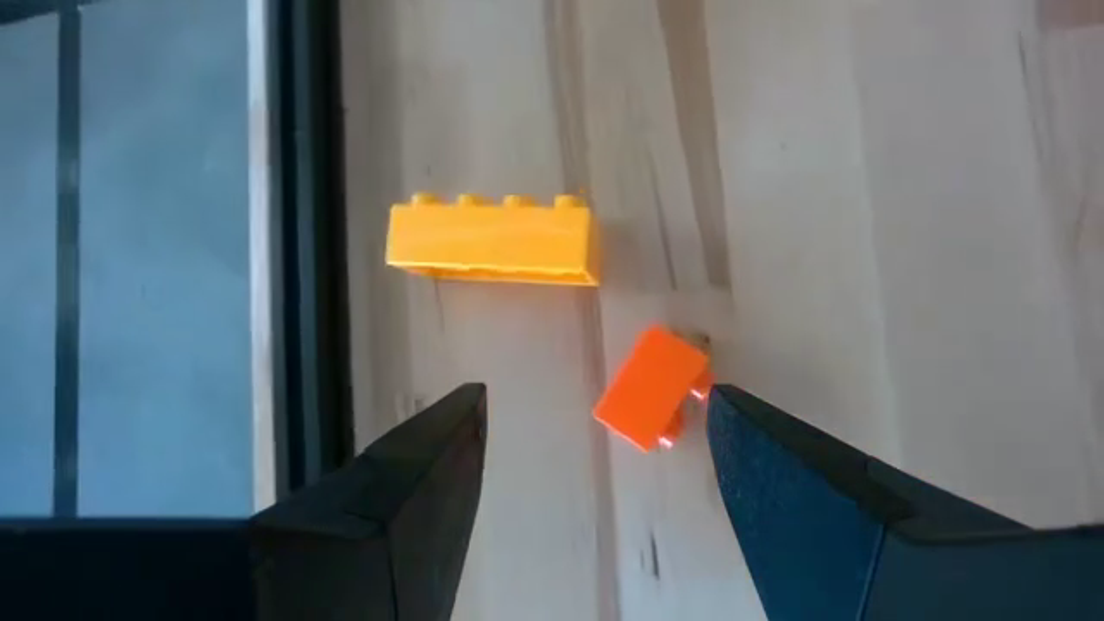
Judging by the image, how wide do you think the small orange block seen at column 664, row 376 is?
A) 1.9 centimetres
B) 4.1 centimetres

A)

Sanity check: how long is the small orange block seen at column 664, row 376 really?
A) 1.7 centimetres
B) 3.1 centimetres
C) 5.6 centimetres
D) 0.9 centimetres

B)

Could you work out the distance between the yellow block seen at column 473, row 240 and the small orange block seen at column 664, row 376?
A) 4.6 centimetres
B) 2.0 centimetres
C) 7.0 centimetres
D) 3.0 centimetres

C)

